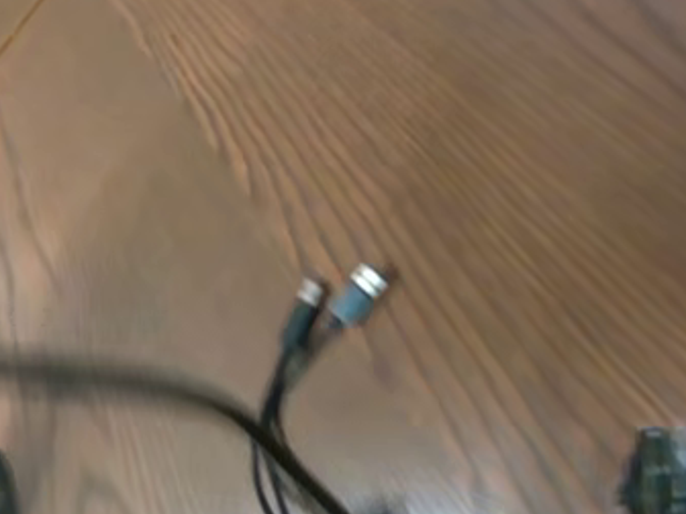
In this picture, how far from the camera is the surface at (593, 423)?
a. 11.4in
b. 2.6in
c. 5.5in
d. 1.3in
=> a
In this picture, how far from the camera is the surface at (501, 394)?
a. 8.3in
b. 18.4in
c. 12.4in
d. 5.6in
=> c
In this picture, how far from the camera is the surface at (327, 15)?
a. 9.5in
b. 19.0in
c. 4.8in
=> b
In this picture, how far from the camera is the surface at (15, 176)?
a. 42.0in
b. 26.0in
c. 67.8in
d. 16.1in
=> b
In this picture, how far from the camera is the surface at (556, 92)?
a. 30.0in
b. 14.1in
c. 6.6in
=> b
